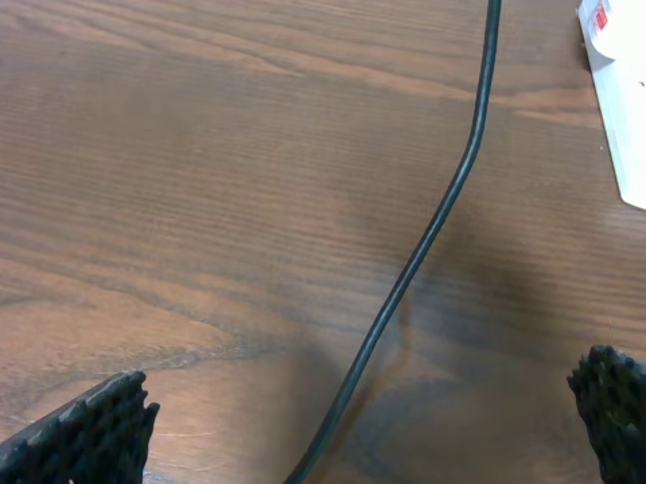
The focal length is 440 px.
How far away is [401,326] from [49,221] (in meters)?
0.18

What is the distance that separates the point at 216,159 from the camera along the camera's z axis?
0.25m

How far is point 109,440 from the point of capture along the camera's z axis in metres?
0.08

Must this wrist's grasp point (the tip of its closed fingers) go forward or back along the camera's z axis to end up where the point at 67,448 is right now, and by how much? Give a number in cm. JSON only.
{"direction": "back", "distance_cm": 2.3}

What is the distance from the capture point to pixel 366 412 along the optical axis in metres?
0.18

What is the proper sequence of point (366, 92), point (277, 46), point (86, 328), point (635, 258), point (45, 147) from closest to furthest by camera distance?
point (86, 328), point (635, 258), point (45, 147), point (366, 92), point (277, 46)

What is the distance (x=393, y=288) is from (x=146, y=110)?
0.599 ft

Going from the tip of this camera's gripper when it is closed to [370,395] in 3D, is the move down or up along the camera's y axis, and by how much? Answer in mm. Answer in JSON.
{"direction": "down", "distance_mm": 31}

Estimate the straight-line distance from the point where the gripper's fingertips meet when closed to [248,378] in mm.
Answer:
101

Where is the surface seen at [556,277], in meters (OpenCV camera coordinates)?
(0.119, 0.018, 0.215)

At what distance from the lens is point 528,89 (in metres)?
0.29

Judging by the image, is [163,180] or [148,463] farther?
[163,180]

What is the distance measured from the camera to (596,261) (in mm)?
220

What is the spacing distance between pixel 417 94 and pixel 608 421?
25.0 cm

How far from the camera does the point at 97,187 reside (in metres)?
0.24

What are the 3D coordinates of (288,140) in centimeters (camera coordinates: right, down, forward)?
(-2.0, -6.0, 25.8)

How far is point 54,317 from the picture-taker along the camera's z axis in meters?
0.20

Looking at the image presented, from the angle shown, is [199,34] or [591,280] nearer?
[591,280]

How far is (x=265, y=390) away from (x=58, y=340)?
3.64 inches

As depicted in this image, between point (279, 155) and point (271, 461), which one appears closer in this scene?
point (271, 461)

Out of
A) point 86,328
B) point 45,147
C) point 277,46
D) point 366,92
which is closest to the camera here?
point 86,328

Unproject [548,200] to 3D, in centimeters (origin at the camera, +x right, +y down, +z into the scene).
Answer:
(12.8, -2.3, 24.0)

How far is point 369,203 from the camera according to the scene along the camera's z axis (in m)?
0.23

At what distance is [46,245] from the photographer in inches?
8.57

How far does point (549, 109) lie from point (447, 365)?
7.60 inches

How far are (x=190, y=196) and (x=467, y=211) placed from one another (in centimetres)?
14.9

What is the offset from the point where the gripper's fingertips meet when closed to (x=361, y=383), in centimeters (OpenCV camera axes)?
(1.2, 2.6, 9.1)
